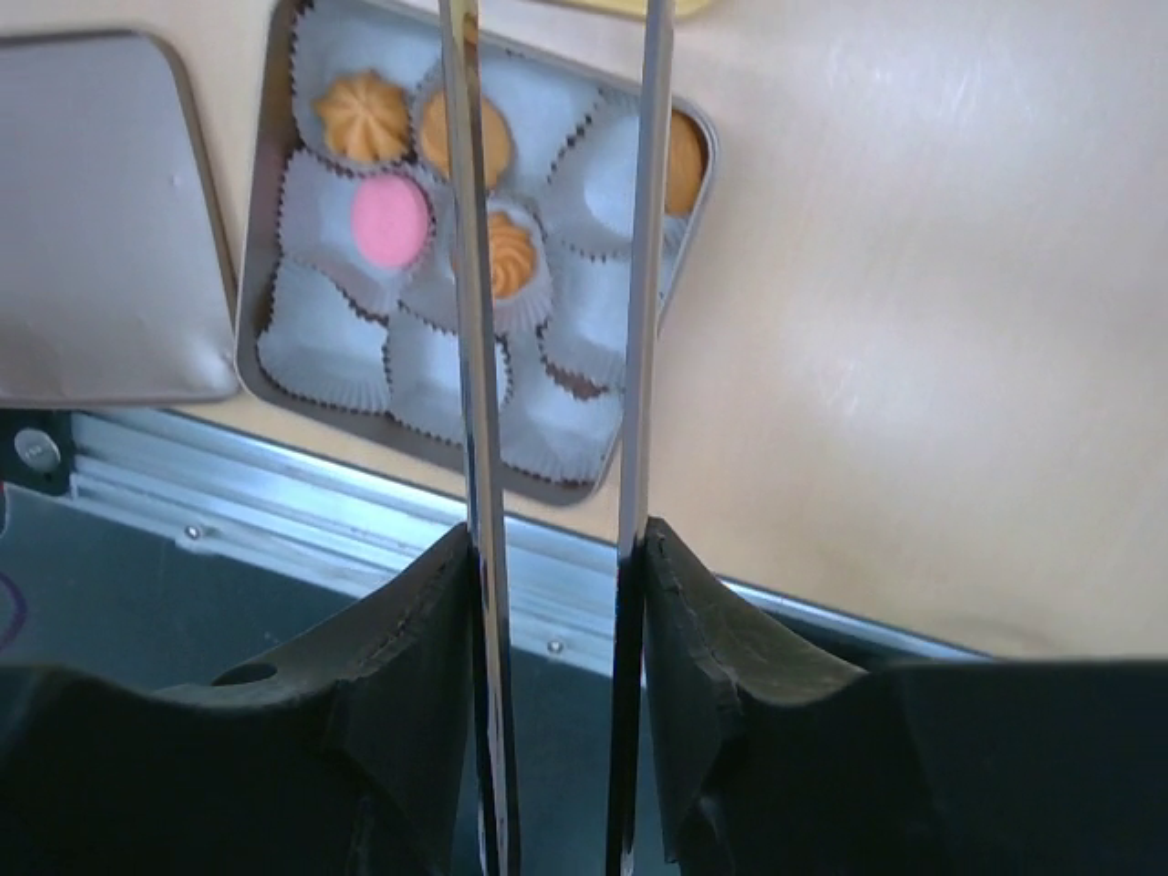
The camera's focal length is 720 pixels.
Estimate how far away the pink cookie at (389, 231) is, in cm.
33.2
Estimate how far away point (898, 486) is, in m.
0.369
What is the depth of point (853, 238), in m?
0.325
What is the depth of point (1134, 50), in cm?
28.3
